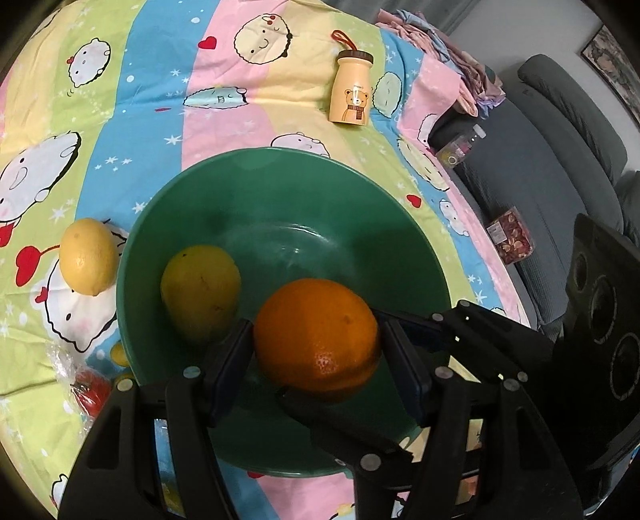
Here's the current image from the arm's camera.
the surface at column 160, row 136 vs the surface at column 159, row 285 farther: the surface at column 160, row 136
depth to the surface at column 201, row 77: 256 mm
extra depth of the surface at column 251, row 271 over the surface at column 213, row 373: 118 mm
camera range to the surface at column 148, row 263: 111 mm
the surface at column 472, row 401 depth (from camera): 64 mm
